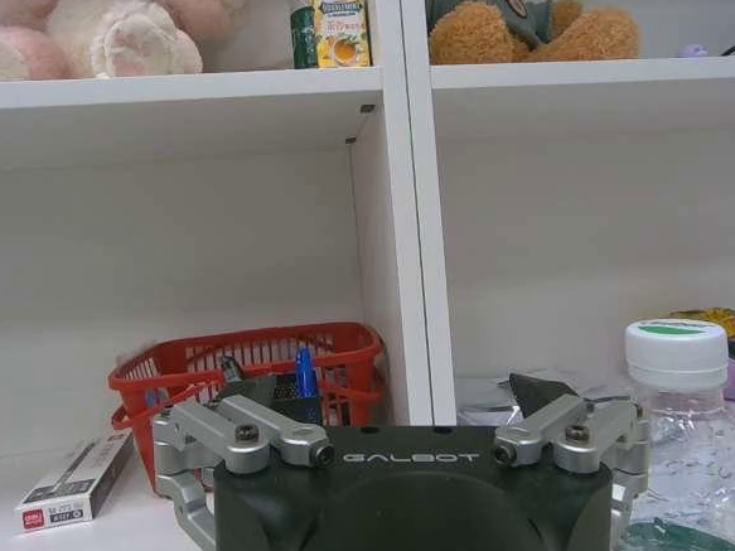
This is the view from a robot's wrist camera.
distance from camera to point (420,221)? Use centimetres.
37.9
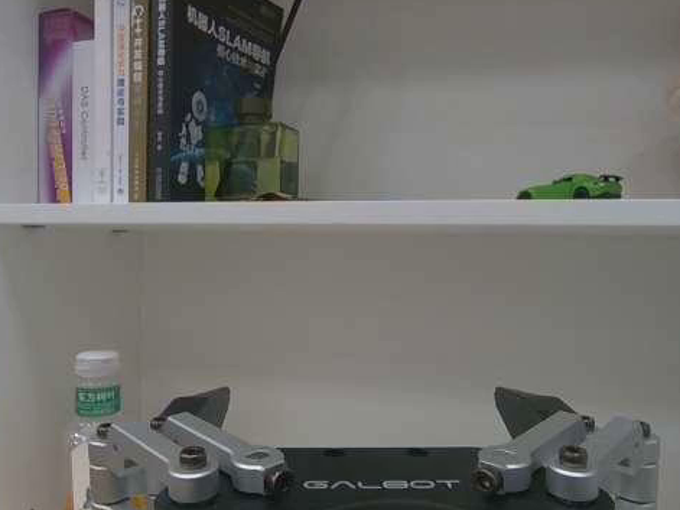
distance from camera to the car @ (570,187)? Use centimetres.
44.1
